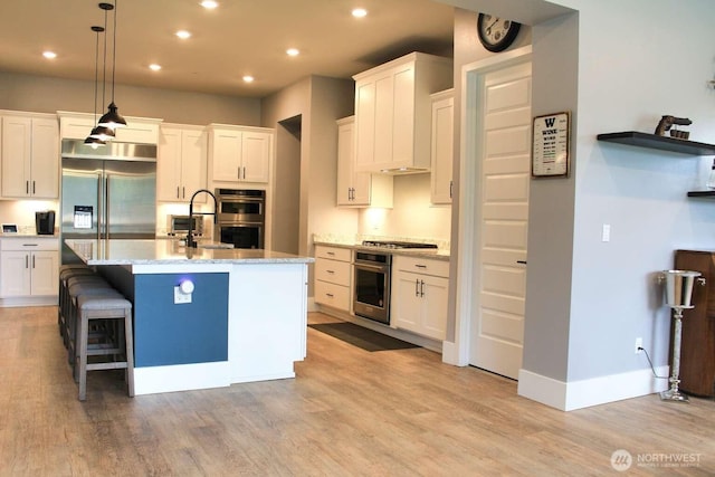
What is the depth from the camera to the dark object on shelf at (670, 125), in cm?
399.6
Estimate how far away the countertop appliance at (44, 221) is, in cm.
737.5
